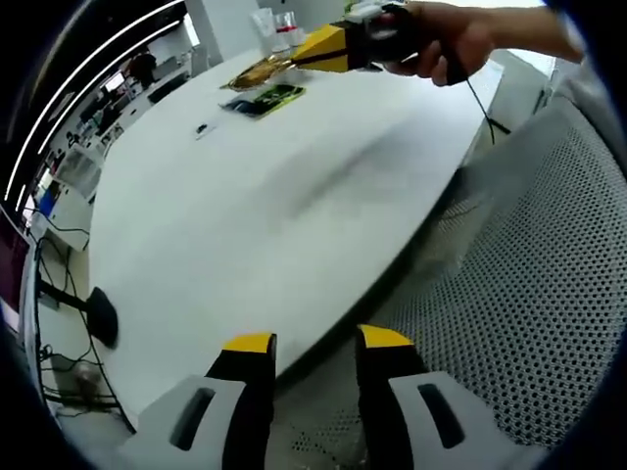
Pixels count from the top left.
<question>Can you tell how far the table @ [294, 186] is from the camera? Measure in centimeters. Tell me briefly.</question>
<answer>Relative to the camera, the table @ [294, 186] sits at a depth of 19.9 cm.</answer>
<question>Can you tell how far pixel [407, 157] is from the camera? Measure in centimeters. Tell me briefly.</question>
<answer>Relative to the camera, pixel [407, 157] sits at a depth of 20.1 cm.</answer>
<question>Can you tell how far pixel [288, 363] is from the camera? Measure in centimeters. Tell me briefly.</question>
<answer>Relative to the camera, pixel [288, 363] sits at a depth of 12.5 cm.</answer>
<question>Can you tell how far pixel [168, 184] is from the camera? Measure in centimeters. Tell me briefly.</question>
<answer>Relative to the camera, pixel [168, 184] sits at a depth of 24.1 cm.</answer>
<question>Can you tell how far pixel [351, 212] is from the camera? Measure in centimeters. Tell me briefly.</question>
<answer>Relative to the camera, pixel [351, 212] sits at a depth of 17.6 cm.</answer>
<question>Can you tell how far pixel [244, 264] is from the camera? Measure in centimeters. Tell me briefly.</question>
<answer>Relative to the camera, pixel [244, 264] sits at a depth of 16.6 cm.</answer>
